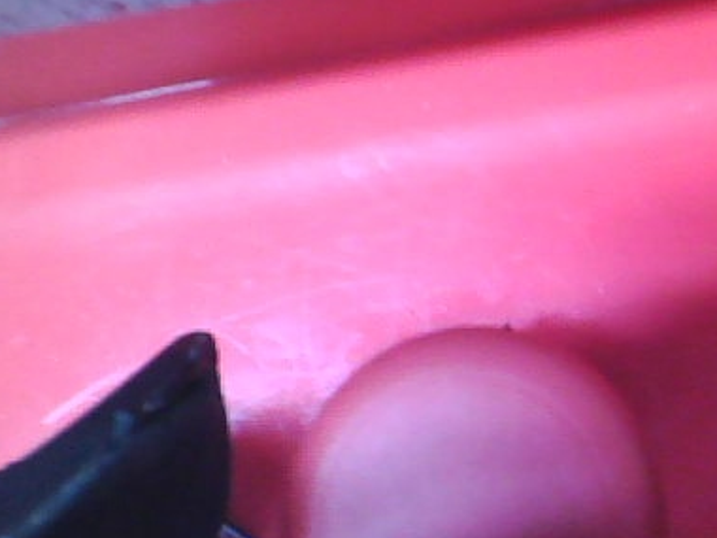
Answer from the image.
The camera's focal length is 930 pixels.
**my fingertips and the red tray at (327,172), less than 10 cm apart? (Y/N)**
Y

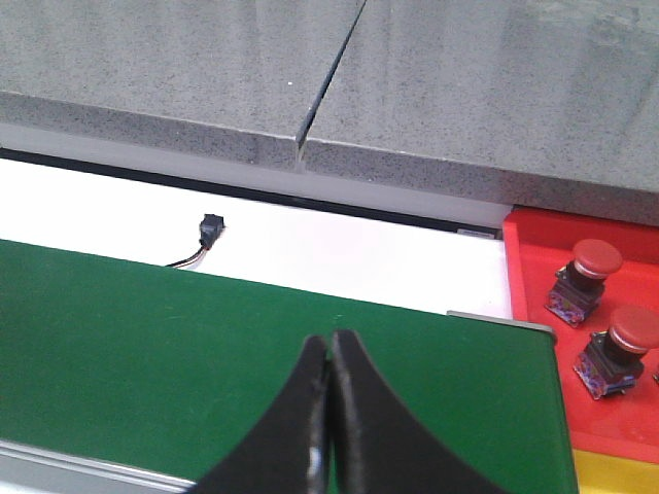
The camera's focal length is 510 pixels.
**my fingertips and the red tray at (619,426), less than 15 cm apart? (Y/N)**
N

